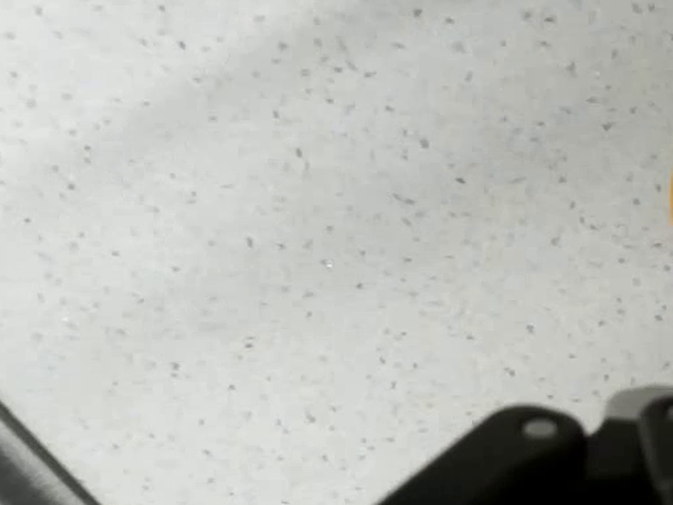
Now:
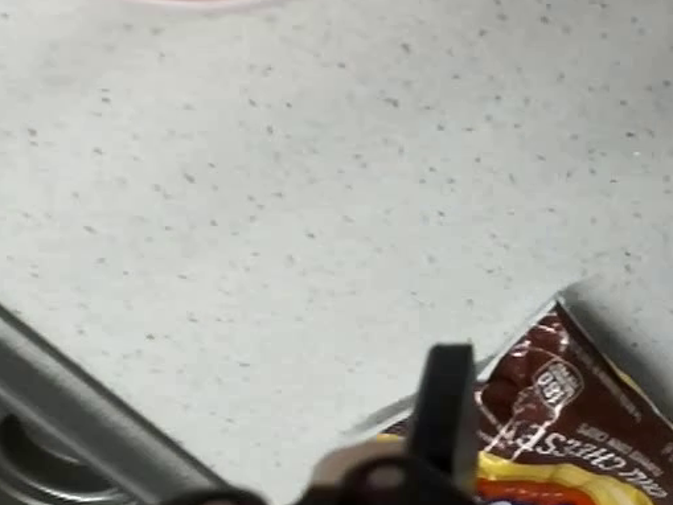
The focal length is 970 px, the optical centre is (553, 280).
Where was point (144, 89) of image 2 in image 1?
[282, 336]
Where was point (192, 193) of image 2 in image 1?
[304, 427]
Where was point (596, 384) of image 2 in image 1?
out of view
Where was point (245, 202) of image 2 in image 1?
[352, 440]
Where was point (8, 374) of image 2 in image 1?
out of view
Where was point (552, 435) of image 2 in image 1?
out of view
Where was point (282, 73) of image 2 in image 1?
[412, 336]
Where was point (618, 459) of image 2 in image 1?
out of view
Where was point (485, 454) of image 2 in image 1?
out of view
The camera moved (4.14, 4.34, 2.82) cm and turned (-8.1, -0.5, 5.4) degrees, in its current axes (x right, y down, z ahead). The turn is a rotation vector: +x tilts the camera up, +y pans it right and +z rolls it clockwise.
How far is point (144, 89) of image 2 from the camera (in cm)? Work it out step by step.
Match in image 1: (282, 336)
Lens distortion: small
With the camera's turn undone = (282, 336) rotated by (8.1, 0.5, -5.4) degrees = (291, 224)
Parallax in x = 291 - 144 = 147 px
Pixels from centre = 291 - 553 = -262 px
Depth = (focal length * move right - pixels from centre * move ahead) / parallax = (970 * 4.14 - (-262) * 2.82) / 147 = (4015.8 - (-738.84)) / 147 = 4754.64 / 147 = 32.3 cm
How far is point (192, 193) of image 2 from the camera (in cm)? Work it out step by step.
Match in image 1: (304, 427)
Lens distortion: small
With the camera's turn undone = (304, 427) rotated by (8.1, 0.5, -5.4) degrees = (324, 311)
Parallax in x = 324 - 192 = 132 px
Pixels from centre = 324 - 553 = -229 px
Depth = (focal length * move right - pixels from centre * move ahead) / parallax = (970 * 4.14 - (-229) * 2.82) / 132 = (4015.8 - (-645.78)) / 132 = 4661.58 / 132 = 35.3 cm
